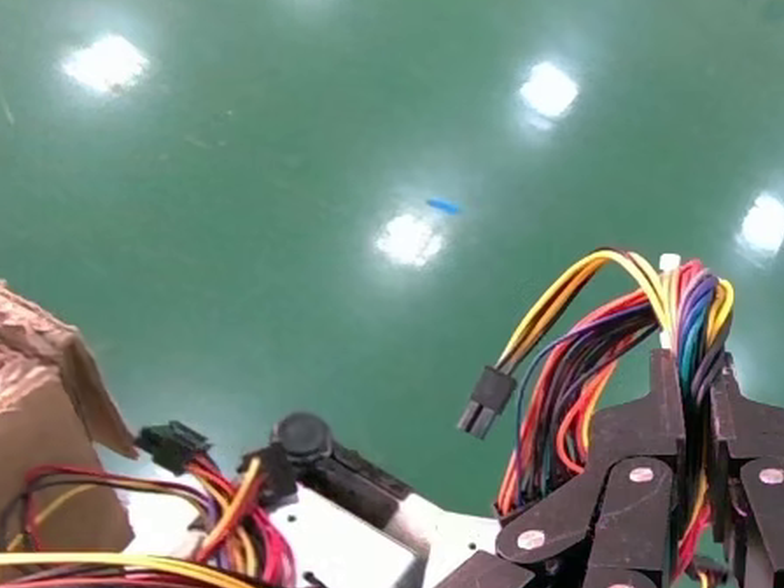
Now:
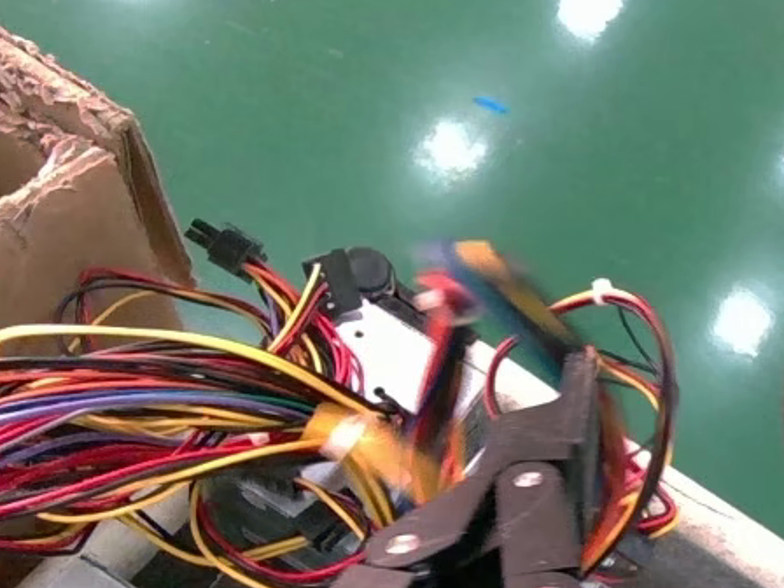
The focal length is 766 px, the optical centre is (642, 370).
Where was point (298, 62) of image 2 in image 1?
[255, 171]
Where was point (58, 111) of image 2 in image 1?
[6, 332]
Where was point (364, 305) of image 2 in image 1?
[299, 488]
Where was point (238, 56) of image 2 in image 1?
[196, 169]
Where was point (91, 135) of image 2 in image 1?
[37, 353]
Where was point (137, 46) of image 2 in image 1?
[95, 163]
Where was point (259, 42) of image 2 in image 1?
[217, 154]
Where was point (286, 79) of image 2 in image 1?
[243, 189]
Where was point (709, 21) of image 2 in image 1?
[656, 116]
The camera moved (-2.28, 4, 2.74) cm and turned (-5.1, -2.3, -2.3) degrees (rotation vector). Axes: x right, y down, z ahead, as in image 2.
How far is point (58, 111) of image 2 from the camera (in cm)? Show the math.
In image 1: (6, 332)
Lens distortion: too large to triangulate
Estimated depth ≈ 25.7 cm
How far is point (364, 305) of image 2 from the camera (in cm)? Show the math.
In image 1: (299, 488)
Lens distortion: small
Without the rotation = (299, 488) rotated by (5.1, 2.3, 2.3) degrees = (335, 405)
Disparity in y = 405 − 305 = 100 px
Pixels from centre = 405 − 370 = 35 px
Depth = (focal length × move down − pixels from centre × move ahead) / disparity = (766 × 4 − 35 × 2.74) / 100 = (3064 − 95.9) / 100 = 2968.1 / 100 = 29.7 cm
